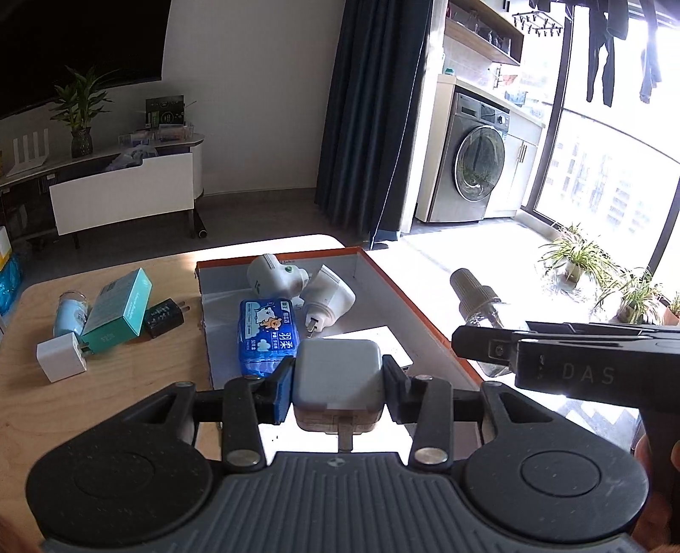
How far does the camera sit from the point at (175,181)?
1) 61.3 centimeters
2) 102.7 centimeters
3) 171.9 centimeters
4) 36.6 centimeters
2) 102.7 centimeters
What distance is the point at (106,485) from the camera at?
1) 1.2 centimeters
2) 7.6 centimeters
3) 4.1 centimeters
4) 2.3 centimeters
3) 4.1 centimeters
The point at (179,287) — depth?
1) 110.6 centimeters
2) 78.4 centimeters
3) 39.5 centimeters
4) 55.6 centimeters
3) 39.5 centimeters
Is the point at (404,343) in excess of 24 centimeters from the lens?
1) Yes
2) No
1) Yes
Give the depth of the point at (458,383) relative to the camera.
1) 19.9 centimeters
2) 28.9 centimeters
2) 28.9 centimeters
